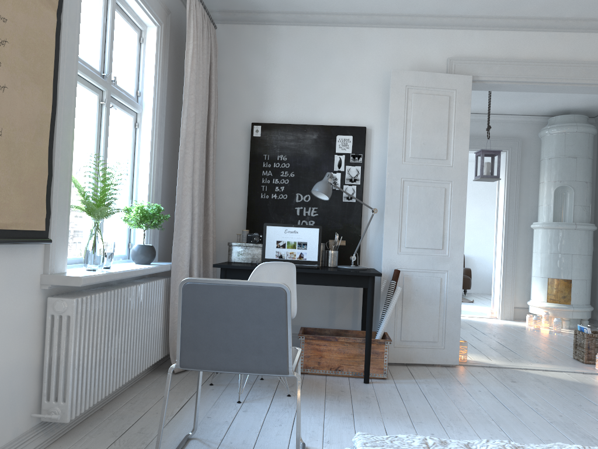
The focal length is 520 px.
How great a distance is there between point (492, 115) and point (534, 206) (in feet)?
4.56

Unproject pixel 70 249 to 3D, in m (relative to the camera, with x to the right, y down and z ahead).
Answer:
(-1.21, 0.08, 2.74)

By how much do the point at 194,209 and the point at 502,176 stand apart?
515cm

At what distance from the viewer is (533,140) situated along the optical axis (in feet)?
23.5

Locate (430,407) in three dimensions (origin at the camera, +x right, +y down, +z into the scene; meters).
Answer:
(0.78, 1.03, 3.09)

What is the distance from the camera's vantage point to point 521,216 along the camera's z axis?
282 inches

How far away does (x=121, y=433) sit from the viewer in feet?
8.04

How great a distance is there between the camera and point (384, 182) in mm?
4280

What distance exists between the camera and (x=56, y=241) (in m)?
2.33

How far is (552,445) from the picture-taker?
38.7 inches

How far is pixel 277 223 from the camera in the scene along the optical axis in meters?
3.94

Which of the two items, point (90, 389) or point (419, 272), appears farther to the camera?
point (419, 272)

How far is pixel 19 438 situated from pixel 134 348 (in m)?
0.90

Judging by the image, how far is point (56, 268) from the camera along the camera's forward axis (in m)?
2.34

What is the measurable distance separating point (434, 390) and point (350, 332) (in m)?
0.78

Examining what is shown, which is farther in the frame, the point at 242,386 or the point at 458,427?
the point at 242,386

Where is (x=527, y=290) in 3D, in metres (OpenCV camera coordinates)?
(3.15, 0.78, 7.14)

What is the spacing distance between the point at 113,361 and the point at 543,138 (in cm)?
624

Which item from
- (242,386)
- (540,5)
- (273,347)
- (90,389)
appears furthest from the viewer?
(540,5)

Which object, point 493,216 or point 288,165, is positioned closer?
point 288,165

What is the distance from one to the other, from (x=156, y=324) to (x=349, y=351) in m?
1.34

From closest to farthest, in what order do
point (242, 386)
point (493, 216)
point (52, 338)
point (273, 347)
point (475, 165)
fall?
point (273, 347) < point (52, 338) < point (242, 386) < point (475, 165) < point (493, 216)

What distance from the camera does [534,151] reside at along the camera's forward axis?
7.17 meters
